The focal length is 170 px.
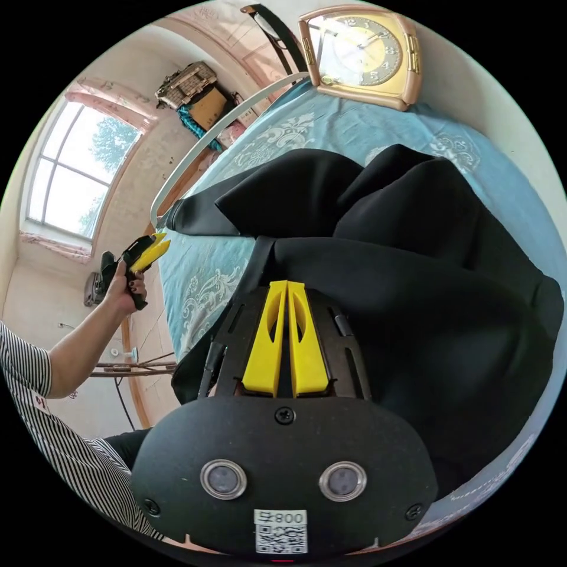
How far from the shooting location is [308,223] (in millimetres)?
320

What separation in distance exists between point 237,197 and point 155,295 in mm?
3239

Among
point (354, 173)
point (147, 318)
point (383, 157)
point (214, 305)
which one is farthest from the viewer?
point (147, 318)

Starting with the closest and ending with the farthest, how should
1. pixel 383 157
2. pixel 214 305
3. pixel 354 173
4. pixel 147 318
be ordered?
pixel 383 157 → pixel 354 173 → pixel 214 305 → pixel 147 318

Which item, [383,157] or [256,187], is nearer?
[383,157]

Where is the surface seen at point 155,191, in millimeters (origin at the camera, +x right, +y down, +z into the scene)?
(-2765, -2054, 2482)

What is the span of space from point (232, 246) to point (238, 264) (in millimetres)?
70

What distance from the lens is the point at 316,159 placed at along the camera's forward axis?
0.311 meters

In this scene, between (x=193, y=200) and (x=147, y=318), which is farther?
(x=147, y=318)

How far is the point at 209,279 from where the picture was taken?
49.2cm

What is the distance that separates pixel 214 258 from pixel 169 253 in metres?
0.382

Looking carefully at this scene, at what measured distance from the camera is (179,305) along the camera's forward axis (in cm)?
55.3

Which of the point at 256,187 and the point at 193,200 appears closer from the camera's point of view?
the point at 256,187

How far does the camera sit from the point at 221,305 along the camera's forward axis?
0.439 m

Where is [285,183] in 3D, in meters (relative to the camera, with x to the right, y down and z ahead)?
(-0.003, -0.225, 0.317)

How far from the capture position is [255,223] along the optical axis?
35.6 cm

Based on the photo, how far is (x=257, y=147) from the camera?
52.7cm

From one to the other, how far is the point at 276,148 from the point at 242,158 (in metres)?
0.175

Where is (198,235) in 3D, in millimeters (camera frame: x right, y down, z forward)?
(-343, -205, 576)

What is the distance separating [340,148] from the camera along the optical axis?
355 millimetres

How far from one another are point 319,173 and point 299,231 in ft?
0.464

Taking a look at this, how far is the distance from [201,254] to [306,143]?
524 millimetres

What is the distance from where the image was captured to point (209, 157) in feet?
7.464
